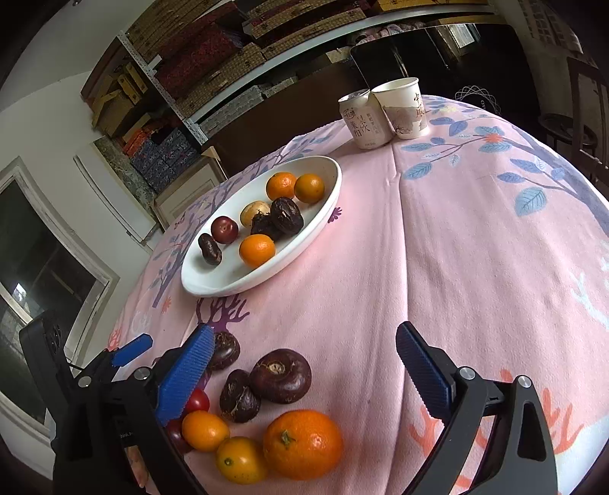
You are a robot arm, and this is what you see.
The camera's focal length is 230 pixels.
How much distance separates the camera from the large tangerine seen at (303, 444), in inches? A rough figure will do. I'd estimate 3 in.
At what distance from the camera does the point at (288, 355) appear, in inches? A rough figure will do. Estimated at 6 in.
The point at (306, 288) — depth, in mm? 207 mm.
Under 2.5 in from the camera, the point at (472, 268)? no
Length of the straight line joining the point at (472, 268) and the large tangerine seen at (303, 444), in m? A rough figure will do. ~0.15 m
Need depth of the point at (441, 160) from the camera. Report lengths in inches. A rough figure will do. Depth: 8 in.
